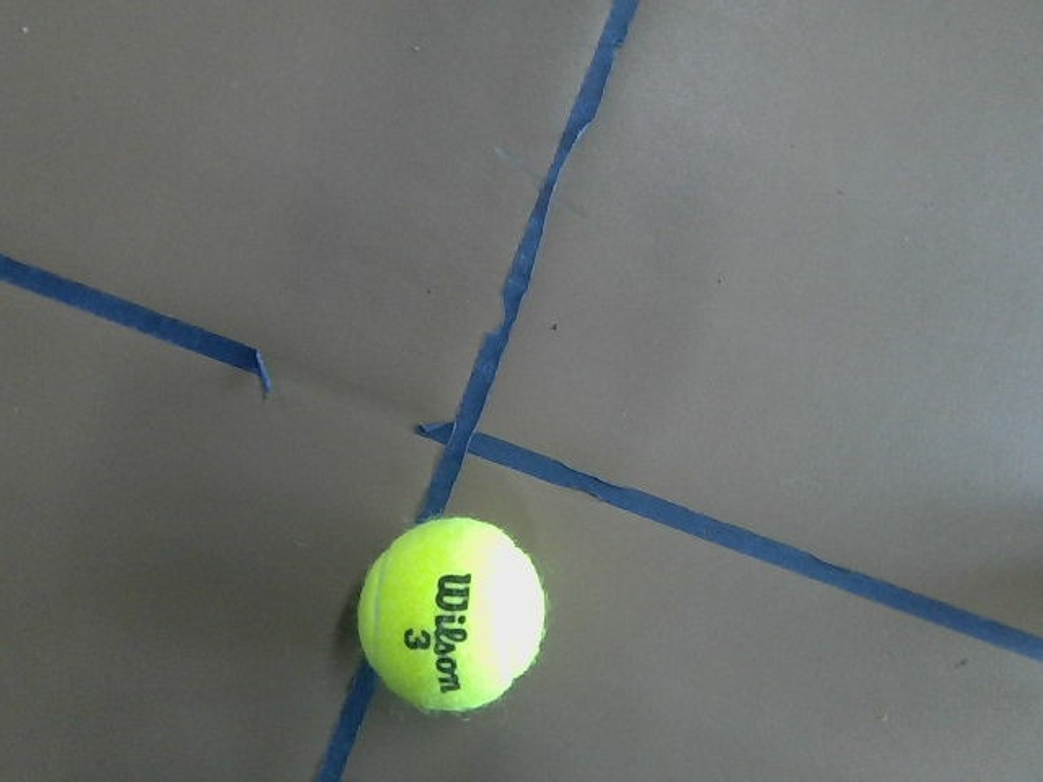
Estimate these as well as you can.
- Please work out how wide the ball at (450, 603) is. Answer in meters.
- about 0.065 m
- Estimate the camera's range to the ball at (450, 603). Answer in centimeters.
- about 25.6 cm
